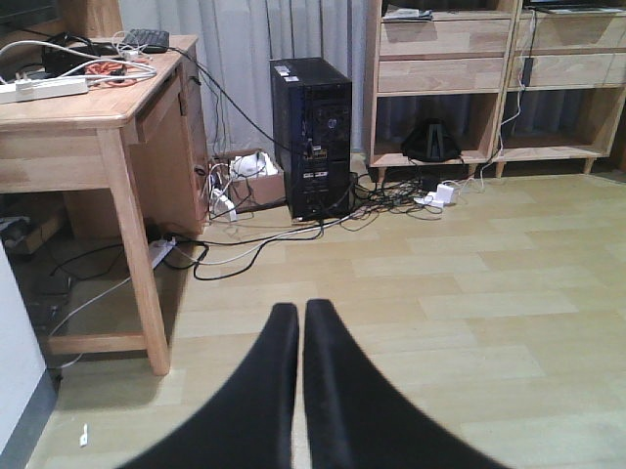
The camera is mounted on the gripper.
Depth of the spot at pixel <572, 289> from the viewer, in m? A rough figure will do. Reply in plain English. The spot at pixel <572, 289> lies at roughly 1.62 m from the camera.
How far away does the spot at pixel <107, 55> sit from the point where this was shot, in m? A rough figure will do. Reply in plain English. In camera coordinates, the spot at pixel <107, 55> has a depth of 1.39 m.
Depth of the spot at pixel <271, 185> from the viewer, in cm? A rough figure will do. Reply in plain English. The camera sees the spot at pixel <271, 185> at a depth of 214 cm.
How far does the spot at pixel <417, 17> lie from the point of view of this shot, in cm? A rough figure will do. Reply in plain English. The spot at pixel <417, 17> has a depth from the camera of 201 cm.
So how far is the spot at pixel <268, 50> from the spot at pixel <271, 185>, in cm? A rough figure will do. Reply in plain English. In the real scene, the spot at pixel <268, 50> and the spot at pixel <271, 185> are separated by 75 cm, point to point.
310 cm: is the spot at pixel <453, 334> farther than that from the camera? No.
